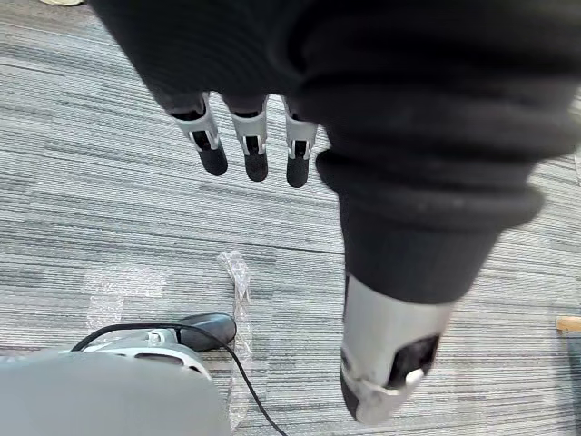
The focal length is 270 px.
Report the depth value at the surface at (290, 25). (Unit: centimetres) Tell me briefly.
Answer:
Around 4.9 centimetres.
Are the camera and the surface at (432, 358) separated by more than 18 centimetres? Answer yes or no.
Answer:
no
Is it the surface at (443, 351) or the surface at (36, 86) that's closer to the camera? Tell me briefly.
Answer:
The surface at (36, 86), by the look of it.
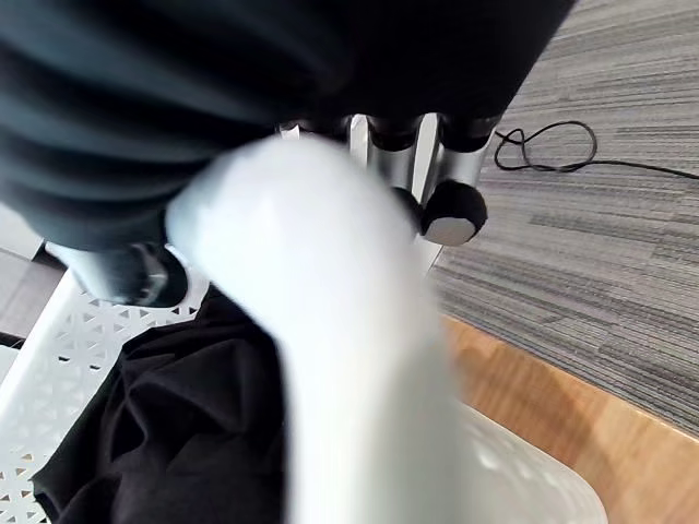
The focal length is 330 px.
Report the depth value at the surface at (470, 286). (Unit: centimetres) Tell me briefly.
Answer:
Around 68.5 centimetres.
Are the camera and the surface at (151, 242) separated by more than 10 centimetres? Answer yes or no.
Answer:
no
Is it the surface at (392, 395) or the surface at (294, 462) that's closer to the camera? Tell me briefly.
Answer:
The surface at (392, 395), by the look of it.
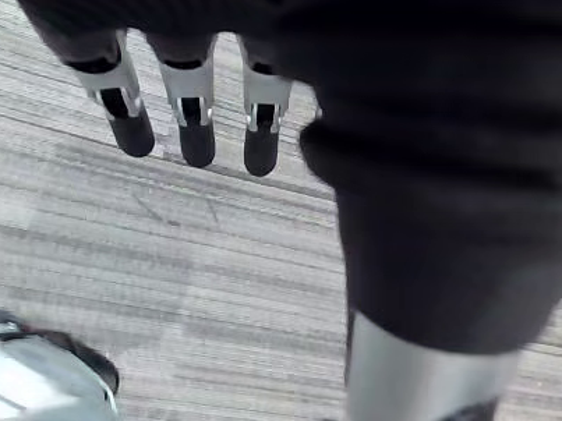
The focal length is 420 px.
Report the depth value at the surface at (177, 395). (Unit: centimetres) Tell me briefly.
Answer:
Around 51.6 centimetres.
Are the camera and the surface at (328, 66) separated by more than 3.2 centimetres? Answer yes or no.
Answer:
yes
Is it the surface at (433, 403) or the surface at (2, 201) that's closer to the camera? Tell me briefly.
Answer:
The surface at (433, 403), by the look of it.
